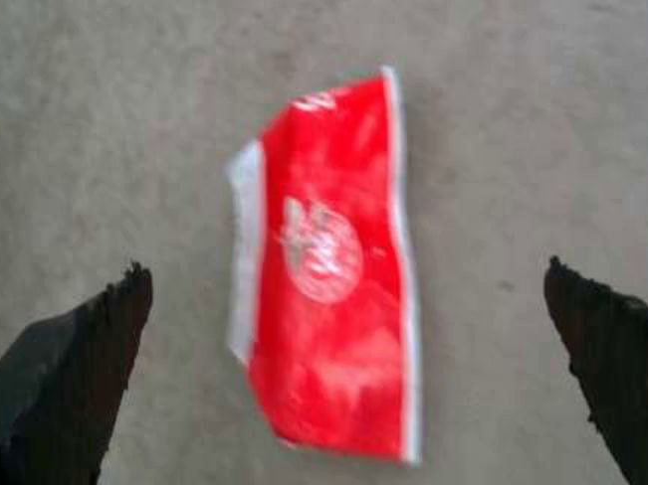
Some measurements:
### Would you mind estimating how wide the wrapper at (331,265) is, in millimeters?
94 mm

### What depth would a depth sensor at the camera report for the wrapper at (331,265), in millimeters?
251 mm

